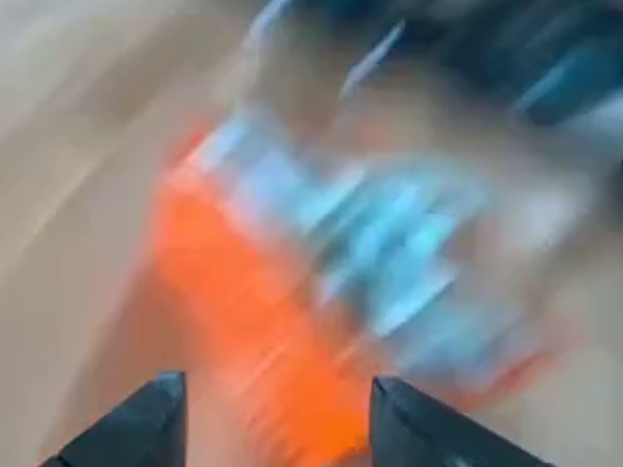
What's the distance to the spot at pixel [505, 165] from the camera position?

560 mm.

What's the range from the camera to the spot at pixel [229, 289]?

256 mm.

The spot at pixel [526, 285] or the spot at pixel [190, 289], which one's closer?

The spot at pixel [190, 289].

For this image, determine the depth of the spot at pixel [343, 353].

222 mm.

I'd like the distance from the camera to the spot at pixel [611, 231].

558 mm.

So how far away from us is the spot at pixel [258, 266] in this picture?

240 mm.

